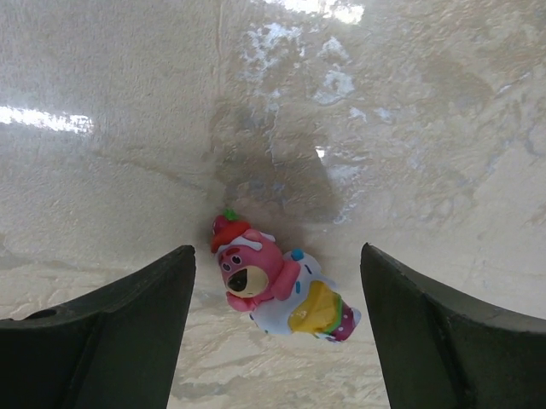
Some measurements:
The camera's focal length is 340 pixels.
### What lateral offset do the fingertips have to make up to be aligned with the small colourful toy seen at (287, 296)?
My estimate is 0.4 centimeters to the right.

